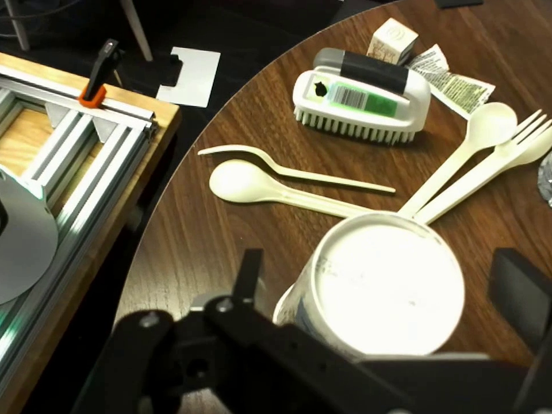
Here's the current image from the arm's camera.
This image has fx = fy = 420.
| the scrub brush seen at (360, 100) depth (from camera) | 312 millimetres |
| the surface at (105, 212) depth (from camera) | 551 millimetres |
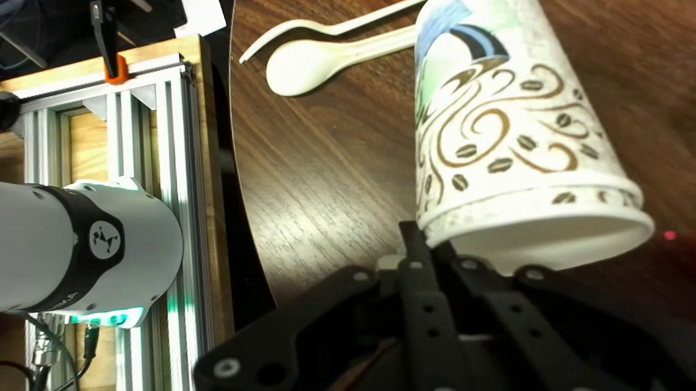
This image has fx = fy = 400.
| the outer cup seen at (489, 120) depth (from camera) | 141 millimetres |
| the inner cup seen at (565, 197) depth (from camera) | 119 millimetres |
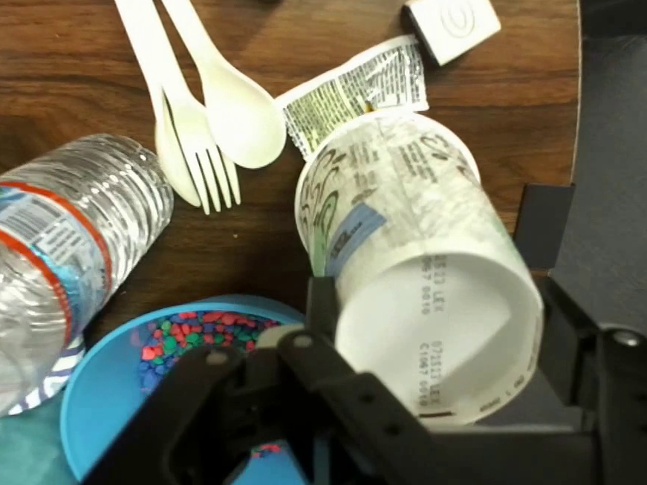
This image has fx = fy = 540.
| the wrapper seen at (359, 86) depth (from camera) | 281 millimetres |
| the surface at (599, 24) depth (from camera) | 1266 millimetres |
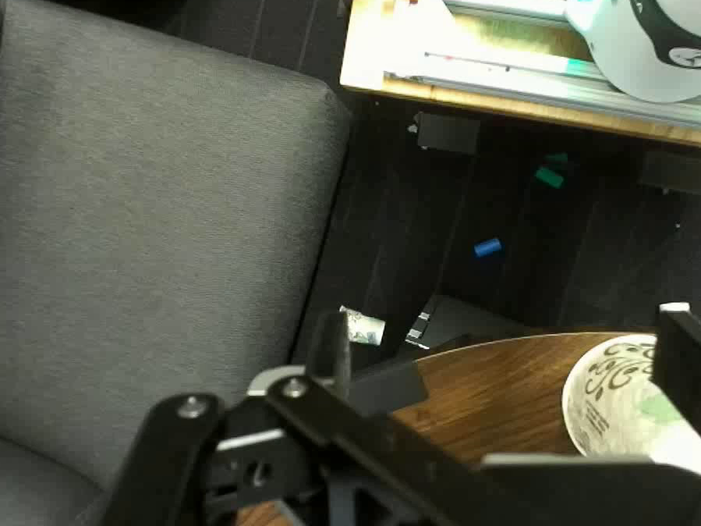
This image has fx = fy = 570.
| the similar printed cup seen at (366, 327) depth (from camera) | 1537 millimetres |
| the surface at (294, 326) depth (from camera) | 1263 millimetres |
